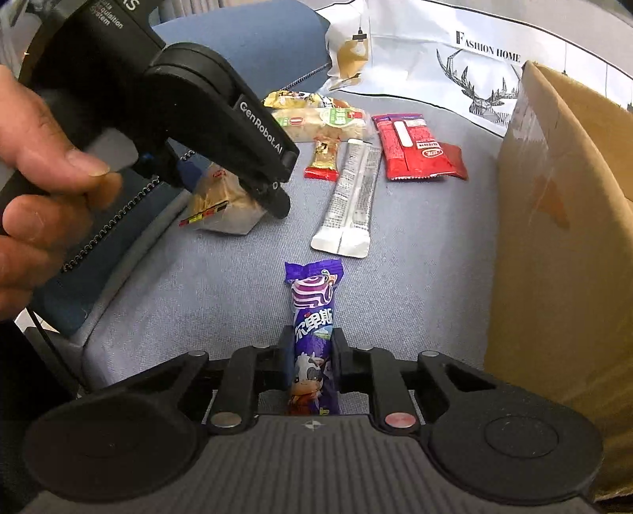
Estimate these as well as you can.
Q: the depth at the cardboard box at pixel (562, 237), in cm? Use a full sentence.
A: The range from the camera to the cardboard box at pixel (562, 237) is 10.2 centimeters.
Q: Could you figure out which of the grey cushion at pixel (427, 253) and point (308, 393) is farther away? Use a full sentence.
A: Comparing the grey cushion at pixel (427, 253) with point (308, 393), the object at greater depth is the grey cushion at pixel (427, 253).
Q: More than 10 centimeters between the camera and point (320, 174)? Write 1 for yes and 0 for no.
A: 1
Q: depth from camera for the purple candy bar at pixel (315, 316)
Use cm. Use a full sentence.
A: The z-distance from the camera to the purple candy bar at pixel (315, 316) is 13.0 centimeters.
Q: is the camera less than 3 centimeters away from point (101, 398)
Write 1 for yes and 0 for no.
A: 0
